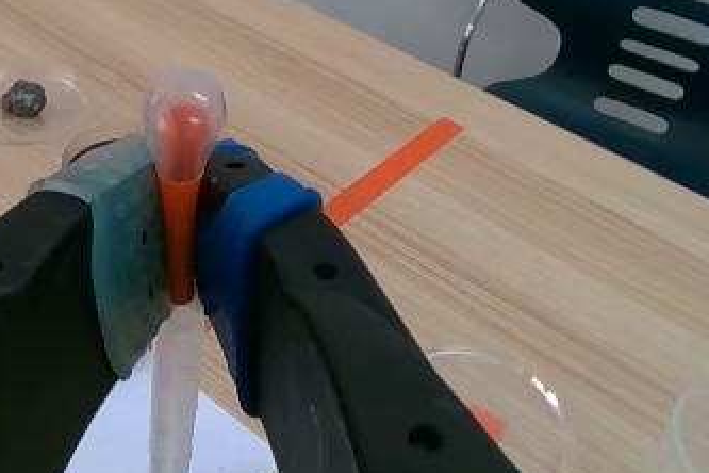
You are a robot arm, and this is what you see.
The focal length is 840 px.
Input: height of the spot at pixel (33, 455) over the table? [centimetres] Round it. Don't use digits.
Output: Twenty-six centimetres
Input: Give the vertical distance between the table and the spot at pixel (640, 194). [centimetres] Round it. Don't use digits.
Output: Zero centimetres
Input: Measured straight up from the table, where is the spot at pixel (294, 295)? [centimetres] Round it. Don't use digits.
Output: Twenty-eight centimetres
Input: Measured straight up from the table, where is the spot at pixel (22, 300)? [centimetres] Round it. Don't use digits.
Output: Twenty-eight centimetres
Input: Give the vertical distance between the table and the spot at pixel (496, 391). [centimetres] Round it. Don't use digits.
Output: Zero centimetres
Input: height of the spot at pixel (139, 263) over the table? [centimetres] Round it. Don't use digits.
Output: Twenty-six centimetres
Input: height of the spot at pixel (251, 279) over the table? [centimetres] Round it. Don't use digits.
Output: Twenty-seven centimetres
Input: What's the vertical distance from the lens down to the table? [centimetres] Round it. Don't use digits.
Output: Thirty-four centimetres
